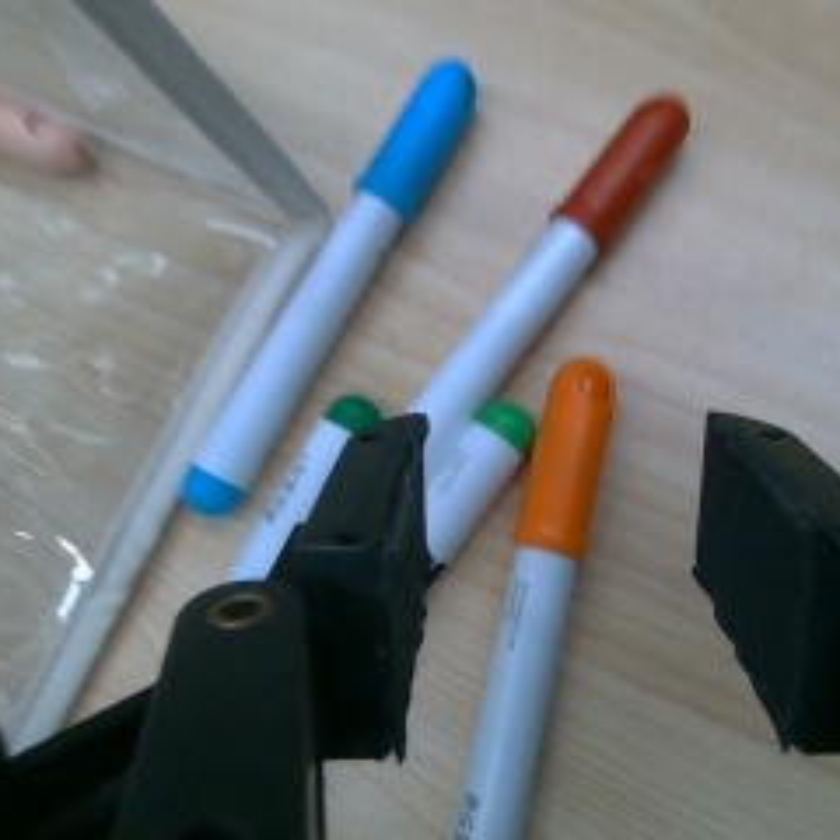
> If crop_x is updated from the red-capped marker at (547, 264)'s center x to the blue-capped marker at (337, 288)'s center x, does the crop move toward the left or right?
left
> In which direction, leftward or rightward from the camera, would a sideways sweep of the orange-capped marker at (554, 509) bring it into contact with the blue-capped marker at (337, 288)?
leftward
